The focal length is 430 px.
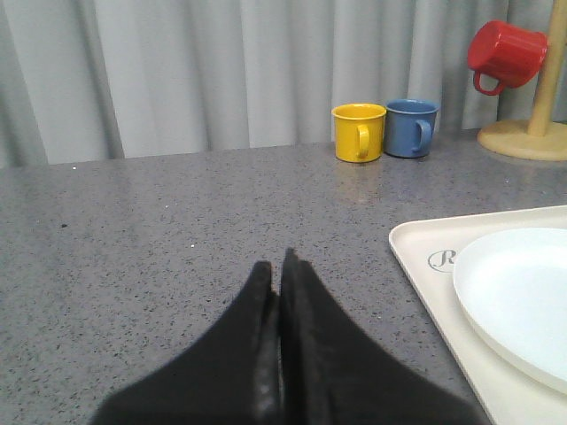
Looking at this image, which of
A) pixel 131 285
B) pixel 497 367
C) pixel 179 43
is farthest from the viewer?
pixel 179 43

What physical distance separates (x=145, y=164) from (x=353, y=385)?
25.79 inches

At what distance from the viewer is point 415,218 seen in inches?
18.98

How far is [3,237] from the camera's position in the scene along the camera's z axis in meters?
0.490

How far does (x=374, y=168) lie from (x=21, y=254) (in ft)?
1.453

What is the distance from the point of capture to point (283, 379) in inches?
4.03

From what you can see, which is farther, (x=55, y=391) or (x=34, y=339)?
(x=34, y=339)

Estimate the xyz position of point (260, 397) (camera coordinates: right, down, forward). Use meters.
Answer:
(-0.003, 0.030, 0.064)

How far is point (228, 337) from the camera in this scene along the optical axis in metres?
0.079

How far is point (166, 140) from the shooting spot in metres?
0.692

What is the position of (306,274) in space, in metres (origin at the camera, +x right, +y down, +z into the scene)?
(0.005, 0.020, 0.107)

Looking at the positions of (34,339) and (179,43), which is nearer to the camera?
(34,339)

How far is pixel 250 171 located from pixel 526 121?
45.8cm

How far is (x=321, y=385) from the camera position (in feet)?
0.215

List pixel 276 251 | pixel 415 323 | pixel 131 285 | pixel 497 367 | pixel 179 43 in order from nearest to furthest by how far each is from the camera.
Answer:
pixel 497 367, pixel 415 323, pixel 131 285, pixel 276 251, pixel 179 43

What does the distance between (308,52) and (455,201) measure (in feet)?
1.049

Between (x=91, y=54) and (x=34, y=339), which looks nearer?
(x=34, y=339)

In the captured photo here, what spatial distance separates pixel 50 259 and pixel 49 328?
0.112 metres

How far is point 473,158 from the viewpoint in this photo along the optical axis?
2.069ft

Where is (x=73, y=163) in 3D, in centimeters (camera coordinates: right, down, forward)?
(-33.4, -4.7, 69.4)

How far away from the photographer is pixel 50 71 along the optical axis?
24.68 inches

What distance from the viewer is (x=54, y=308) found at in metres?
0.375

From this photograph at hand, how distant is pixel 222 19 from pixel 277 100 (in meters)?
0.143
